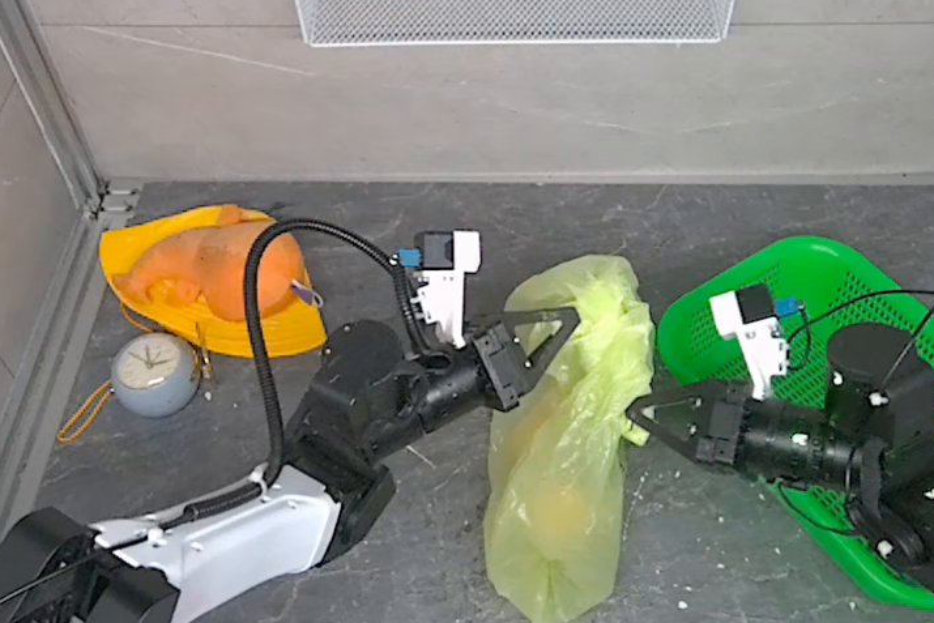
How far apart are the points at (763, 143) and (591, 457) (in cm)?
63.2
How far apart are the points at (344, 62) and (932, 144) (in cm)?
75.3
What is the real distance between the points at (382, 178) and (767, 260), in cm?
51.3
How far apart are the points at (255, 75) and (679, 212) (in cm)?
55.0
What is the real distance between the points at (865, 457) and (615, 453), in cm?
19.3
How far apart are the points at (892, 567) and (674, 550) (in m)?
0.33
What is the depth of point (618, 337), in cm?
76.2
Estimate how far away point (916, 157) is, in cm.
125.0
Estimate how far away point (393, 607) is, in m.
0.89
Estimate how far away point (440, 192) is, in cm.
122.8
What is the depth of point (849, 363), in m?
0.63
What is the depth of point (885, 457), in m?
0.62
